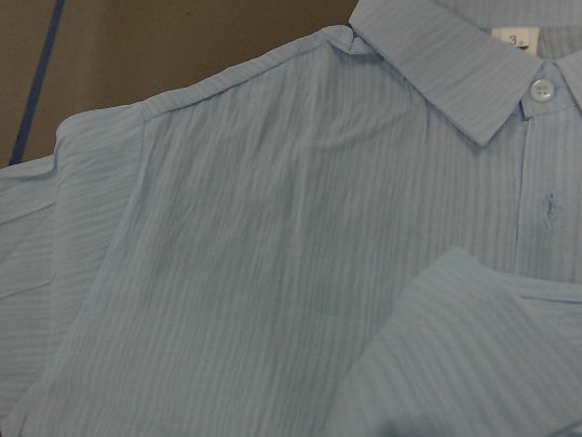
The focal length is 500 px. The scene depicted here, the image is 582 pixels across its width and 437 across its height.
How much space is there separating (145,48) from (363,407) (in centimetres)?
29.8

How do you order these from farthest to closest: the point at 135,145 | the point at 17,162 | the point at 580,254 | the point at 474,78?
the point at 17,162 → the point at 135,145 → the point at 474,78 → the point at 580,254

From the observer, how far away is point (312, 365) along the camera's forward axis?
10.21 inches

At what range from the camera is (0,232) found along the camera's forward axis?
1.142 ft

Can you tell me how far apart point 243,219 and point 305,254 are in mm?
46

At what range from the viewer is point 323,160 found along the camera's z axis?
11.83 inches

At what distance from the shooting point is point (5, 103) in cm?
38.8

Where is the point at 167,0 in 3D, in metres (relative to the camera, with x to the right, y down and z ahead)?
(-0.092, -0.163, 0.378)

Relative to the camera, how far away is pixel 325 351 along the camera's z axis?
0.261 metres

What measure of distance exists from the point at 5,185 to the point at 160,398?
7.96 inches

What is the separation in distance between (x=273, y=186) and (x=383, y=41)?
0.112 meters

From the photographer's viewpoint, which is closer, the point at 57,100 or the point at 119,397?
the point at 119,397

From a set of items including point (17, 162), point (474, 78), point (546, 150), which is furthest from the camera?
point (17, 162)

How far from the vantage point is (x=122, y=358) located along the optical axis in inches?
11.43

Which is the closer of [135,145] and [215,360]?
[215,360]

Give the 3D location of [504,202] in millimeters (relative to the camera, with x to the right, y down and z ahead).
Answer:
(113, -8, 266)

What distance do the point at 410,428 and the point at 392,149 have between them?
0.159 meters

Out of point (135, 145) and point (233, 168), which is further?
point (135, 145)

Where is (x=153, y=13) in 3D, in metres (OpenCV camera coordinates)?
(-0.103, -0.154, 0.378)

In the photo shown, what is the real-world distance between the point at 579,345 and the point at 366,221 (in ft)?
0.392

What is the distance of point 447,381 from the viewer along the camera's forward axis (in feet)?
0.663

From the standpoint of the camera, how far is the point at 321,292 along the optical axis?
0.898 feet

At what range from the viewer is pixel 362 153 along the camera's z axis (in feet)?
0.972
